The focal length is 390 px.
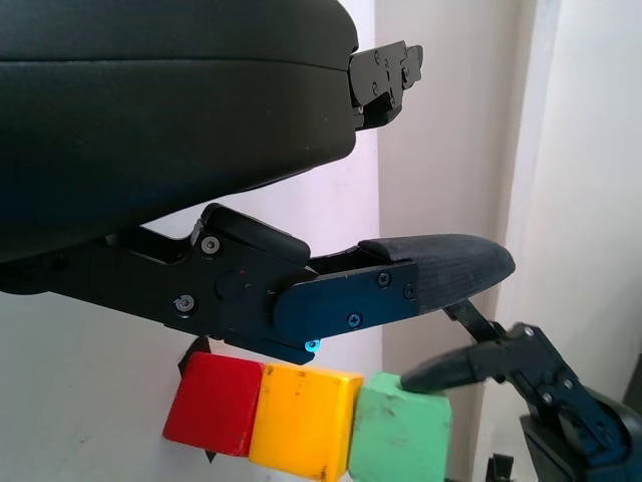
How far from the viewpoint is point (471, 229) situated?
2.065ft

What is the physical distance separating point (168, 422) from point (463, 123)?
53.5 cm

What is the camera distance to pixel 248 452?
202 millimetres

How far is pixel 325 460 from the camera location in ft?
0.640

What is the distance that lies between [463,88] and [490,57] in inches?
1.94

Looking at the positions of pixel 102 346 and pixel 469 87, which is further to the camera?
pixel 469 87

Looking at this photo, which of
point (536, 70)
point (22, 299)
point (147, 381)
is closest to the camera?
point (22, 299)

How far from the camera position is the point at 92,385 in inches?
6.59

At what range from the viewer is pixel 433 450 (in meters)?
0.193

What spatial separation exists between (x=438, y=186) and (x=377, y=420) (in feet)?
1.578

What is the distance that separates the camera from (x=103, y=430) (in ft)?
0.570

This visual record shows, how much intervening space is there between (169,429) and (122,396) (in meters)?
0.038

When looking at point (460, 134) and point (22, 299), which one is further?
point (460, 134)

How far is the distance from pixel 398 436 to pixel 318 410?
4.3 centimetres

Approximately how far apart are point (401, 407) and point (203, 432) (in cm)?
10.4

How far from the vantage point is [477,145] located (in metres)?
0.575

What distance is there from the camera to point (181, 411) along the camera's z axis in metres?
0.209

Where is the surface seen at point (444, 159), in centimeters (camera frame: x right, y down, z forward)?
(19.3, -12.0, 60.3)

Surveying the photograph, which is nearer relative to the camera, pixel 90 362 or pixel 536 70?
pixel 90 362

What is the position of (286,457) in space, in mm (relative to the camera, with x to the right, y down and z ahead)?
(-17, 111, 198)

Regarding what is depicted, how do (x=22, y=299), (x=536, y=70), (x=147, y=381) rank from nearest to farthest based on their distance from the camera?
(x=22, y=299) < (x=147, y=381) < (x=536, y=70)

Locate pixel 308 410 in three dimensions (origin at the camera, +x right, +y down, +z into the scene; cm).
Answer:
(-0.6, 8.9, 20.2)

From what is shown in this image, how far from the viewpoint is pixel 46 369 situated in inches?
5.85
